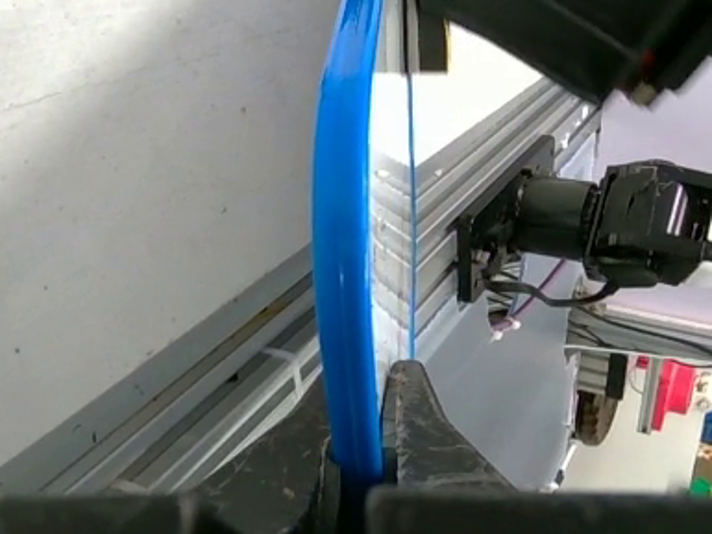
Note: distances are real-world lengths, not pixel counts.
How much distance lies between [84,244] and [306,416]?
5.43 inches

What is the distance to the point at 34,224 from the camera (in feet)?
0.675

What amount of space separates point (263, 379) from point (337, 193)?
0.259 meters

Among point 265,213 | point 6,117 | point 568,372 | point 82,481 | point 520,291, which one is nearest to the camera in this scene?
point 6,117

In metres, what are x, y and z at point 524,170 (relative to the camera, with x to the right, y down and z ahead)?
(0.135, -0.077, 0.575)

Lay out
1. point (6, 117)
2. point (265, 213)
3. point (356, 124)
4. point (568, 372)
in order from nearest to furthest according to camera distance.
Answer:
point (356, 124), point (6, 117), point (265, 213), point (568, 372)

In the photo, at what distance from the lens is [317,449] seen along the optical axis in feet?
0.313

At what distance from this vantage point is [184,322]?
267 millimetres

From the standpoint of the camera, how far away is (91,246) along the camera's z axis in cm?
22.4

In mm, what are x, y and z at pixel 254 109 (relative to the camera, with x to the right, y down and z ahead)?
(-38, -59, 280)

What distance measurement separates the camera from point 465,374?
55.9 centimetres

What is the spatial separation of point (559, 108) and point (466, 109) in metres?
0.230

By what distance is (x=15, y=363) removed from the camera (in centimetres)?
20.8

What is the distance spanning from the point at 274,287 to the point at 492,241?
0.850ft

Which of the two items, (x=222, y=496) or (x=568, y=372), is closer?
(x=222, y=496)

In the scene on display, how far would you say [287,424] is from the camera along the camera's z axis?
0.350 feet

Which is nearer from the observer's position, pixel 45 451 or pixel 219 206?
pixel 45 451

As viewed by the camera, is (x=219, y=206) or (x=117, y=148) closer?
(x=117, y=148)

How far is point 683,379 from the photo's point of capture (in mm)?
1570

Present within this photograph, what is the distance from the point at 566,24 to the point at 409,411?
7.94 inches

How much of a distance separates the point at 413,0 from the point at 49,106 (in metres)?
0.136

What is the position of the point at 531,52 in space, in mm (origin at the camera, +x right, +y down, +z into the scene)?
(67, -81, 274)

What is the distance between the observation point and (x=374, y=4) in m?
0.102
